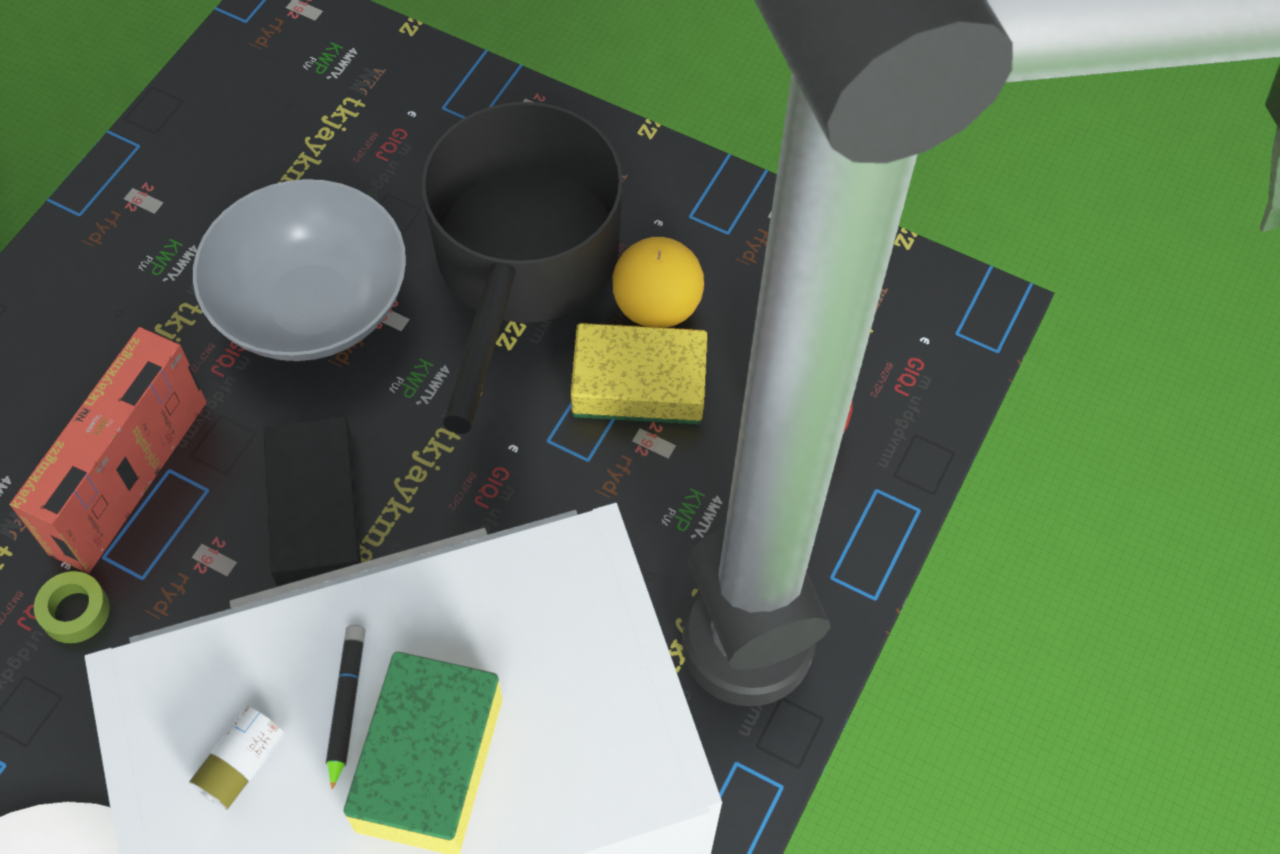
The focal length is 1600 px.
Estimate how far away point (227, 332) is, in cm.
134.4
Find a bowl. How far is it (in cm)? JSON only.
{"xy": [299, 269], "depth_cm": 142.3}
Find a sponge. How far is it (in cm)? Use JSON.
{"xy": [424, 753], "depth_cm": 85.1}
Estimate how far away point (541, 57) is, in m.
2.778
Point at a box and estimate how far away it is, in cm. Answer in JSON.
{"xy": [110, 451], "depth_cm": 124.1}
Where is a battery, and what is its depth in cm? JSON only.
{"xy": [236, 758], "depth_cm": 86.3}
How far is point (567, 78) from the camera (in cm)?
275.7
